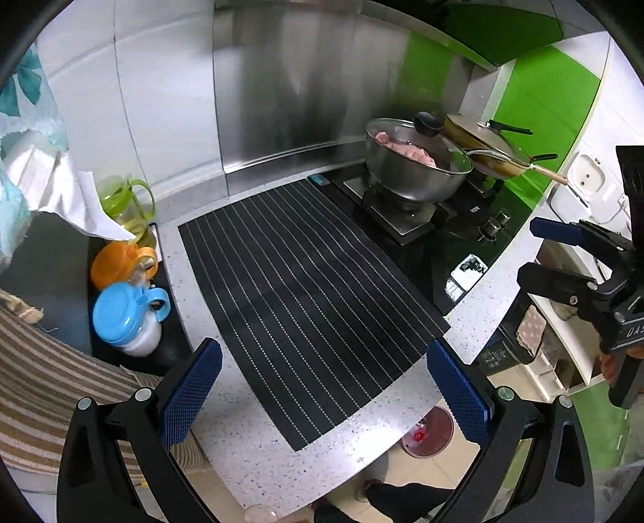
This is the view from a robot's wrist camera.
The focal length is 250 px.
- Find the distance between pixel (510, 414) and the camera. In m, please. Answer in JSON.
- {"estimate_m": 0.052}
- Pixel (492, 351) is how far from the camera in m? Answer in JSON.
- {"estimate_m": 0.938}
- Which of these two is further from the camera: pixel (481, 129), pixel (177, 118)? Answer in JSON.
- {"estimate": "pixel (481, 129)"}
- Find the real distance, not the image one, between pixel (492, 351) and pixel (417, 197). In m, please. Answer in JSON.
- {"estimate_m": 0.962}
